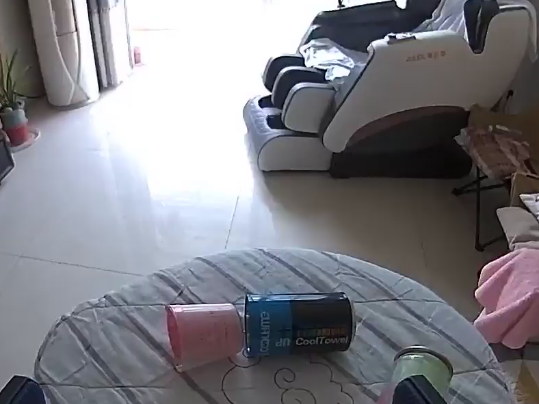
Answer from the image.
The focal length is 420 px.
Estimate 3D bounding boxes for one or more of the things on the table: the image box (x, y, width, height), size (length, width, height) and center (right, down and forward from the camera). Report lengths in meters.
1. pink cup: [166, 304, 78, 68], [0.073, 0.047, 0.064], [-0.063, 0.139, 0.404] m
2. blue and black can: [245, 293, 109, 65], [0.106, 0.048, 0.060], [0.031, 0.136, 0.424] m

